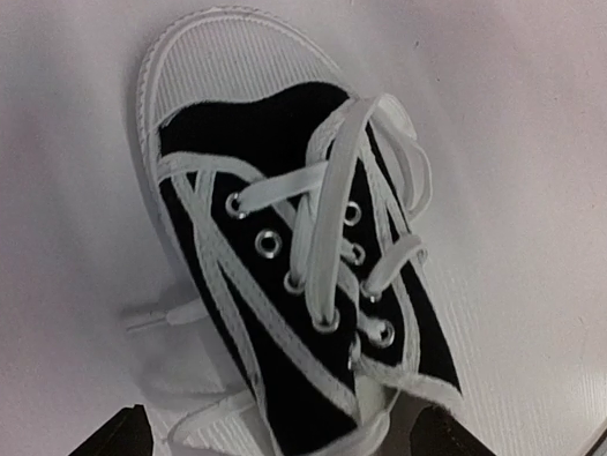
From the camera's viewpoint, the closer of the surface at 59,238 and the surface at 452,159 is the surface at 59,238.
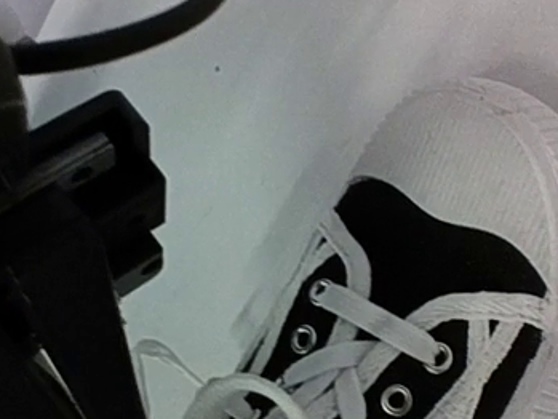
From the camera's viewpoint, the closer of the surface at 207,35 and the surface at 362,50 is the surface at 362,50.
